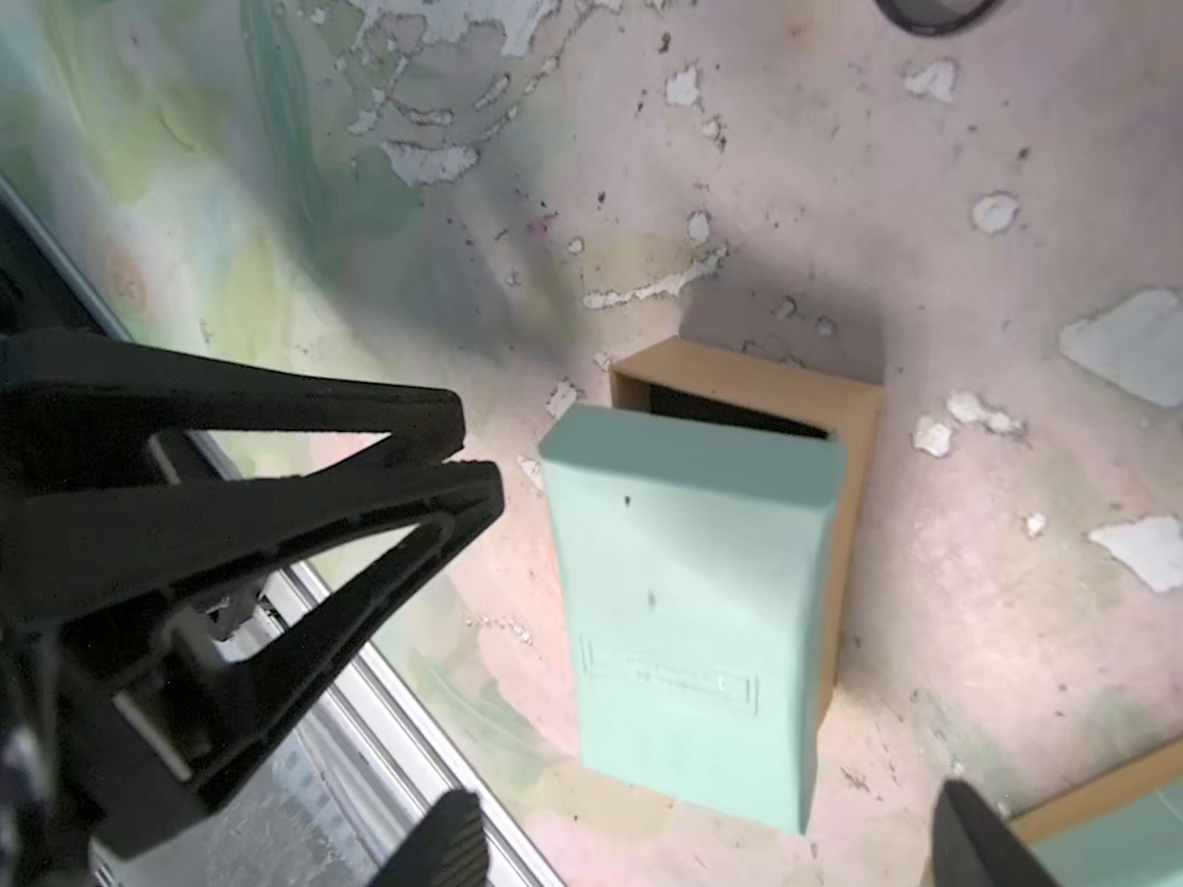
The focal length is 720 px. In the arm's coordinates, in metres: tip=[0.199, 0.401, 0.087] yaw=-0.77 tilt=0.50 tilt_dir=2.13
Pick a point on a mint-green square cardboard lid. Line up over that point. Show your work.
Mint-green square cardboard lid: at (689, 510)
Spot straight below the gripper: (785, 658)
Error right in the picture ≈ -0.017 m
Error up in the picture ≈ 0.024 m
Picture right, in the arm's axes = (cos(yaw), sin(yaw)) = (cos(-0.77), sin(-0.77)) = (0.718, -0.696)
Picture up, in the arm's axes = (-sin(yaw), cos(yaw)) = (0.696, 0.718)
Move = error right × picture right + error up × picture up = -0.017 × (0.718, -0.696) + 0.024 × (0.696, 0.718) = (0.004, 0.029) m
New position = tip + move = (0.199, 0.401) + (0.004, 0.029) = (0.203, 0.430) m
Length of the move = √(0.004² + 0.029²) = 0.029 m
Lined up before the move (within 0.02 m)? 0.029 ≥ 0.02, so no
